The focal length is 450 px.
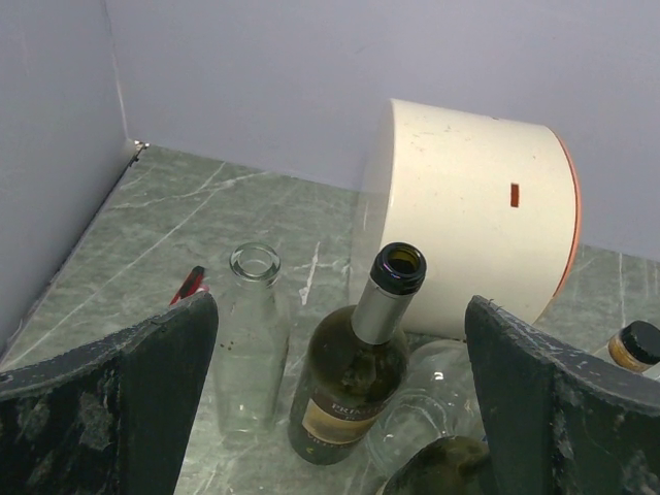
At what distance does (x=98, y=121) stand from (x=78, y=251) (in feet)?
0.581

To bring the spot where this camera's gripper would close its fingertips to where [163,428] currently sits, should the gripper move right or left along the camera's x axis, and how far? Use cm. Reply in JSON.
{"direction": "left", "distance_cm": 4.4}

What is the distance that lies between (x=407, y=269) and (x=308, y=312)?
1.040 ft

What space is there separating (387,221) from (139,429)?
28.6 cm

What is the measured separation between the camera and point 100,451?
8.4 centimetres

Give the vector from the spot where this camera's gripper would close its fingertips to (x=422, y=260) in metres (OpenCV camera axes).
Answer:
(0.047, -0.011, 0.089)

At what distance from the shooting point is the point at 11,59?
429 mm

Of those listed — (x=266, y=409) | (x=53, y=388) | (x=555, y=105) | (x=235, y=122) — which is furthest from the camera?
(x=235, y=122)

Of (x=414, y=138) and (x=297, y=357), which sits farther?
(x=297, y=357)

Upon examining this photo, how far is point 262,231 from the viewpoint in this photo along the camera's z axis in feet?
2.007

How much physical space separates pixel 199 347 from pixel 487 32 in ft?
1.695

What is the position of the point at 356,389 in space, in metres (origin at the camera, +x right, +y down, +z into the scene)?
(0.018, 0.095, 0.298)

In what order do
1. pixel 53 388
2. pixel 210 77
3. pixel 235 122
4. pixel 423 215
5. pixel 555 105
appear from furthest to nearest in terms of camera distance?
pixel 235 122, pixel 210 77, pixel 555 105, pixel 423 215, pixel 53 388

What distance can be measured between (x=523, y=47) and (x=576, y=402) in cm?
54.7

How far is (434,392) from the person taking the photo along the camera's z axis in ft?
1.381

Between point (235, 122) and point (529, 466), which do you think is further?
point (235, 122)

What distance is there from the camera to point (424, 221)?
14.35 inches

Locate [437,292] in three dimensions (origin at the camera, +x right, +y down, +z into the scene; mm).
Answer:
(96, 40, 391)

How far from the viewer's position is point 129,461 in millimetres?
95

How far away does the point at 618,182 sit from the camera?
0.621 metres

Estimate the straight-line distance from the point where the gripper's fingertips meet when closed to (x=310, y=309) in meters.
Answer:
0.403

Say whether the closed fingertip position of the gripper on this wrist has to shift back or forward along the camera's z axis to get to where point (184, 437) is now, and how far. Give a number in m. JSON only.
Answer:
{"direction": "back", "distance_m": 0.025}

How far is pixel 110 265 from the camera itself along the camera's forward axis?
1.779ft

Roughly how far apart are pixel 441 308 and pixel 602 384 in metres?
0.339

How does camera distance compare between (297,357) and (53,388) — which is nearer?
(53,388)

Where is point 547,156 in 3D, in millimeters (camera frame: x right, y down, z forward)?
(199, -83, 394)

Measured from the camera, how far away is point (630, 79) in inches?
20.39
